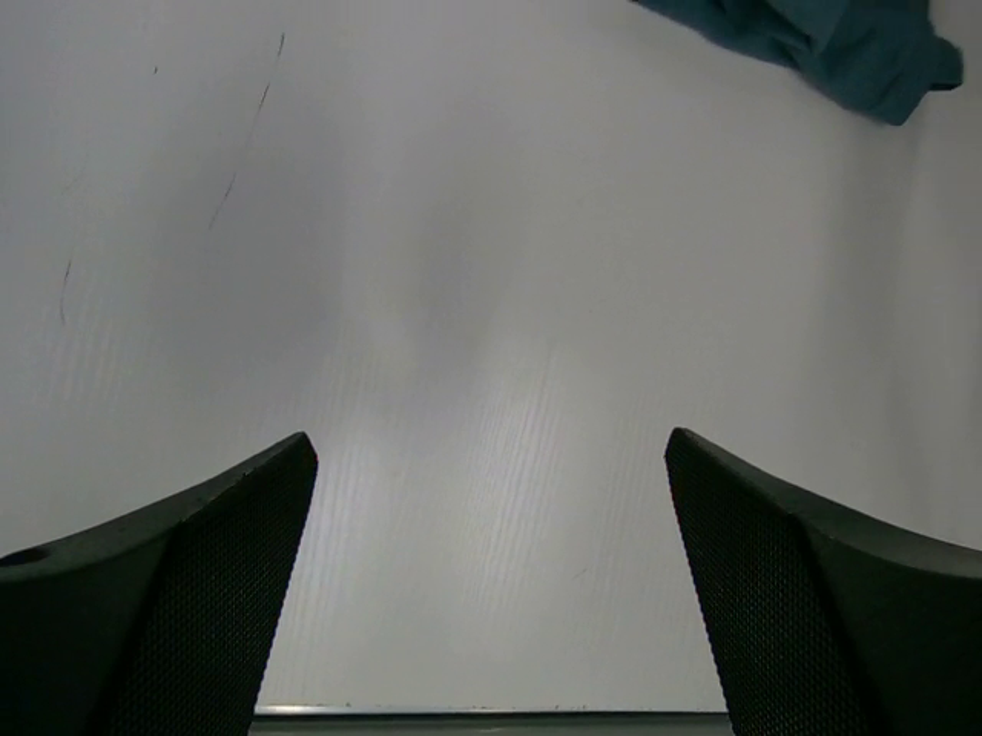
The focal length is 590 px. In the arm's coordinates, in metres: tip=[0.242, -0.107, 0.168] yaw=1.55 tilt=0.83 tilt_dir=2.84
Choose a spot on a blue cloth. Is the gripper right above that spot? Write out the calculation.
Blue cloth: pixel (875, 54)
Where the gripper would land: (397, 377)
Offset right in the image ≈ 0.279 m
Offset up in the image ≈ 0.181 m
Image right, in the arm's axes = (cos(yaw), sin(yaw)) = (cos(1.55), sin(1.55)) = (0.021, 1.000)
Image up, in the arm's axes = (-sin(yaw), cos(yaw)) = (-1.000, 0.021)
Move = offset right × image right + offset up × image up = 0.279 × (0.021, 1.000) + 0.181 × (-1.000, 0.021) = (-0.175, 0.283) m
New position = tip + move = (0.242, -0.107) + (-0.175, 0.283) = (0.067, 0.176) m
Length of the move = √((-0.175)² + 0.283²) = 0.333 m
Lined up (within 0.02 m)? 0.333 ≥ 0.02, so no
